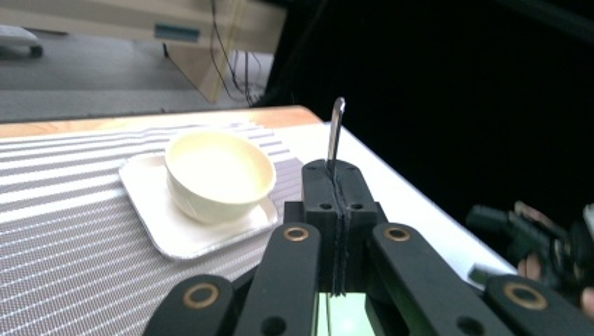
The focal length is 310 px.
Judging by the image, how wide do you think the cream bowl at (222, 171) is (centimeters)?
About 11.6 cm
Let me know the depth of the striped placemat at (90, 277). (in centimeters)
About 25.7 cm
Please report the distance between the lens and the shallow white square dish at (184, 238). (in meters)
About 0.318 m
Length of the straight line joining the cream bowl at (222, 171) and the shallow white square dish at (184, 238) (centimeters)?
About 10.8 cm
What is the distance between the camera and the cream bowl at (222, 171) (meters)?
About 0.398 m
